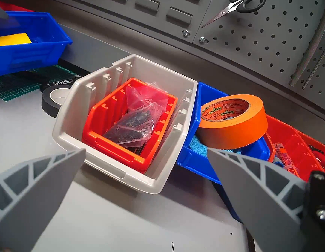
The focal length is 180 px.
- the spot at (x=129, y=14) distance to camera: 36 centimeters.
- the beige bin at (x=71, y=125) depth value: 22 centimeters.
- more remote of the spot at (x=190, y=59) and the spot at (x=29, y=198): The spot at (x=190, y=59).
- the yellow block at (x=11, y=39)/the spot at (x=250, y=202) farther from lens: The yellow block at (x=11, y=39).
